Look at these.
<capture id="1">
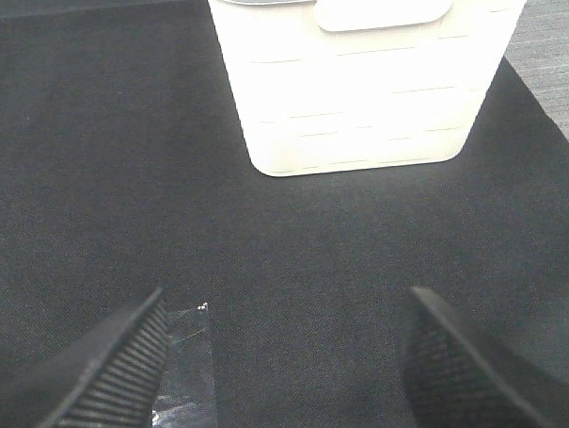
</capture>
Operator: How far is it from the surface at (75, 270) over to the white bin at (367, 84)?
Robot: approx. 29.1 cm
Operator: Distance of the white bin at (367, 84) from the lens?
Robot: approx. 36.8 cm
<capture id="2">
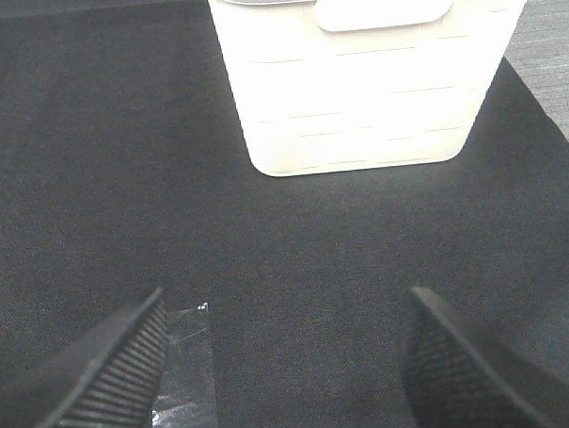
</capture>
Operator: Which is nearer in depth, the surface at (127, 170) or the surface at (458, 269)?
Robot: the surface at (458, 269)
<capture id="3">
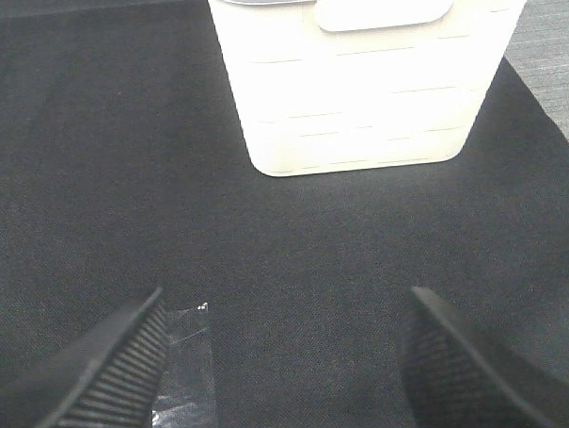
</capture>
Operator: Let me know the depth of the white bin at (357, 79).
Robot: approx. 36.2 cm
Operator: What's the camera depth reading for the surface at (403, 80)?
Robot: approx. 36.7 cm
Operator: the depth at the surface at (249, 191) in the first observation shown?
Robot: approx. 45.5 cm
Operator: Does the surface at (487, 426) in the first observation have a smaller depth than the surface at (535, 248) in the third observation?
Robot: yes
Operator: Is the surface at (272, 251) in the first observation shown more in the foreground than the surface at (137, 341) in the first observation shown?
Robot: no
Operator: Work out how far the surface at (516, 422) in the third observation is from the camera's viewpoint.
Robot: approx. 7.8 cm
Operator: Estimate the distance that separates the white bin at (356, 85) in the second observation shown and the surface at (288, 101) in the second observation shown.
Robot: approx. 5.6 cm
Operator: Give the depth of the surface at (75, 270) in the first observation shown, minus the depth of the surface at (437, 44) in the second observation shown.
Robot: 6.9 cm
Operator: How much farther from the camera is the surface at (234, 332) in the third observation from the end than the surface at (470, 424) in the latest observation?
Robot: 27.9 cm
